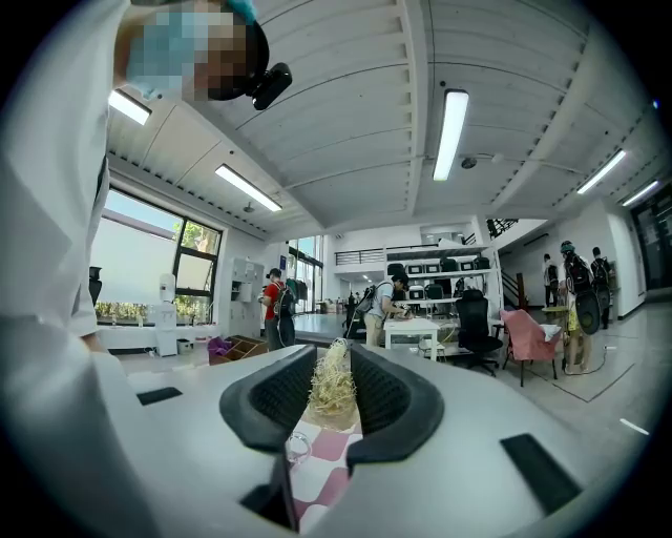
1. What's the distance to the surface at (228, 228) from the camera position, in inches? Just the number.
129.2
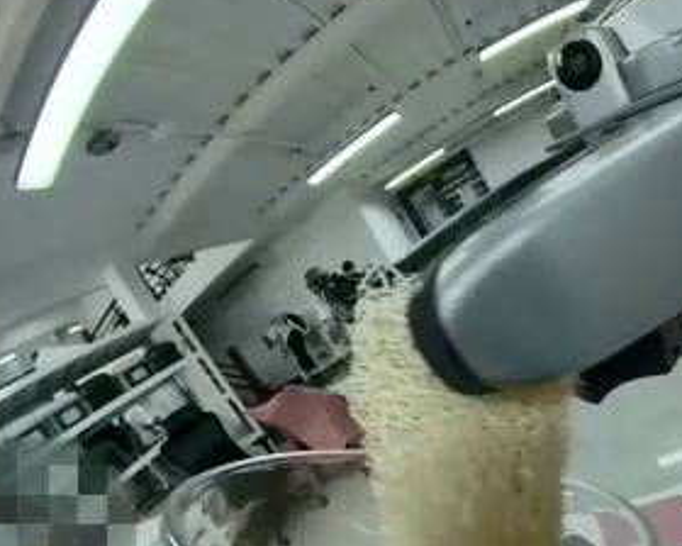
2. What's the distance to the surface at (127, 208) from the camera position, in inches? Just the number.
128.9
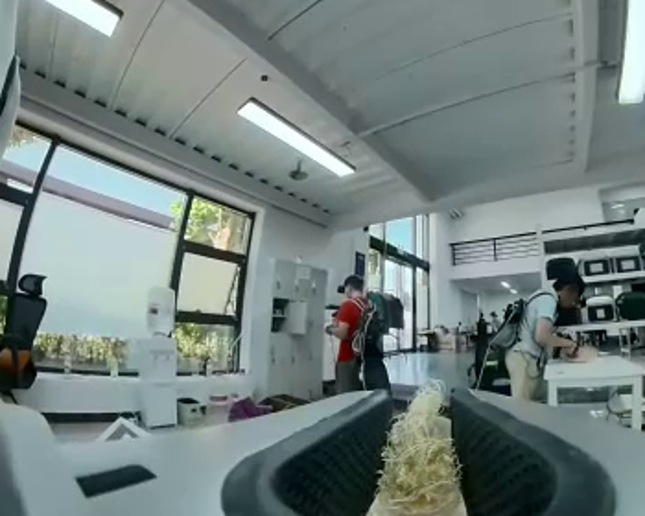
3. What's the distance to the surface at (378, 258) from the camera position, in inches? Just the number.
195.1
